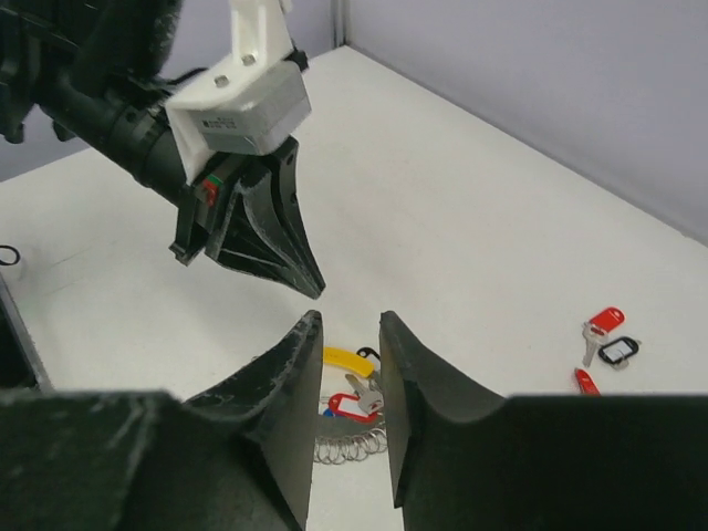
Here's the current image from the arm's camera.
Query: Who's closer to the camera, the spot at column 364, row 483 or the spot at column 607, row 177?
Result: spot at column 364, row 483
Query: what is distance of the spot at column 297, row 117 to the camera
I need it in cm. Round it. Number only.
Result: 20
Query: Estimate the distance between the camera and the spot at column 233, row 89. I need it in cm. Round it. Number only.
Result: 18
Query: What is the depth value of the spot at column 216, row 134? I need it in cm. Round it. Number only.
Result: 20
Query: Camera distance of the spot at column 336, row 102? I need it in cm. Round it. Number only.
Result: 75
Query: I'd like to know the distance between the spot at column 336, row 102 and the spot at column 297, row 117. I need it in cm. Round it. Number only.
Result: 58
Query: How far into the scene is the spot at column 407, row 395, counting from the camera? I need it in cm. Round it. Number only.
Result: 8
